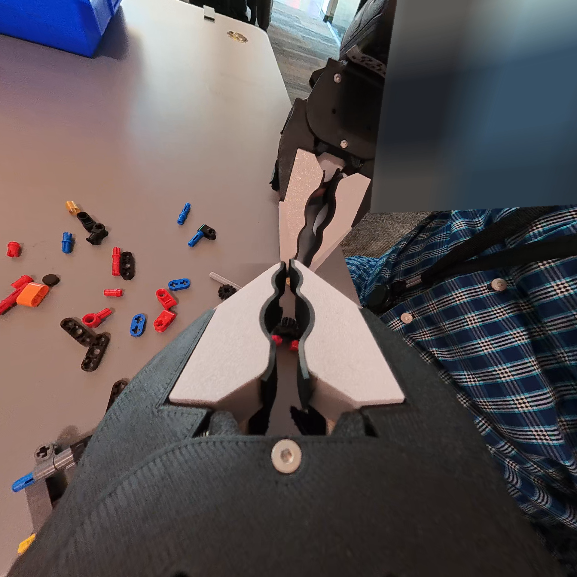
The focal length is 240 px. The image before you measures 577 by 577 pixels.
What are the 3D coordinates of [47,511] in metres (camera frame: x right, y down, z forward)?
(-0.113, 0.104, 0.113)

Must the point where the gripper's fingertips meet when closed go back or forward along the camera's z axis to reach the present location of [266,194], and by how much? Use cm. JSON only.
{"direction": "forward", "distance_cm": 11.7}

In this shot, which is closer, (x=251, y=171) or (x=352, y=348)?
(x=352, y=348)

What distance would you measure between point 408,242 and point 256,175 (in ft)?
0.65

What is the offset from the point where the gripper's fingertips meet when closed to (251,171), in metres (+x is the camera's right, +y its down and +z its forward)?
(-0.043, -0.120, 0.128)

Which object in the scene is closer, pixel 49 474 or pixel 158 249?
pixel 49 474

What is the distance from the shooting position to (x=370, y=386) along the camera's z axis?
67 mm

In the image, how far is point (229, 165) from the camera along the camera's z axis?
273mm

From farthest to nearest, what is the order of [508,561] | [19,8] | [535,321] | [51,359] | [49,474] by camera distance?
[19,8] → [535,321] → [51,359] → [49,474] → [508,561]

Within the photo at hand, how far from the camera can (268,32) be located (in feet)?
7.95

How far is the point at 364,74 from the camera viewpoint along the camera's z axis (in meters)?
0.17

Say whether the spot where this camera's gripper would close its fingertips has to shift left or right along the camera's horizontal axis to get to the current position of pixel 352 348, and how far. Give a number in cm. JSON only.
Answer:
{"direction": "right", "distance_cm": 2.1}

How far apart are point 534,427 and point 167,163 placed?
37.3cm

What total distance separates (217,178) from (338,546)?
28.4 centimetres

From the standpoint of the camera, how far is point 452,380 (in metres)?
0.20

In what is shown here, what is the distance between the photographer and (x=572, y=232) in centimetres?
14.4

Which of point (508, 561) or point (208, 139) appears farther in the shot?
point (208, 139)

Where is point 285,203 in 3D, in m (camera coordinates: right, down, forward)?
(-0.003, -0.069, 0.196)

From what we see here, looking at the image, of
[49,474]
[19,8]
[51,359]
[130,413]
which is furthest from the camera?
[19,8]

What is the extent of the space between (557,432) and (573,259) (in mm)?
111

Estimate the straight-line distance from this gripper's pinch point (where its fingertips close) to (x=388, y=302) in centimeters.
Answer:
14.7

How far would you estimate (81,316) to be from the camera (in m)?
0.16

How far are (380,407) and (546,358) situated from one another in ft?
0.63

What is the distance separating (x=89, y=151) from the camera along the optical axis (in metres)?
0.23

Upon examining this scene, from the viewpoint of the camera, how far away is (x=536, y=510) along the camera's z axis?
19.3 cm

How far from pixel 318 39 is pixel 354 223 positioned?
3808 millimetres

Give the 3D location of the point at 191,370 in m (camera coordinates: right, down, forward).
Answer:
(-0.029, 0.024, 0.071)
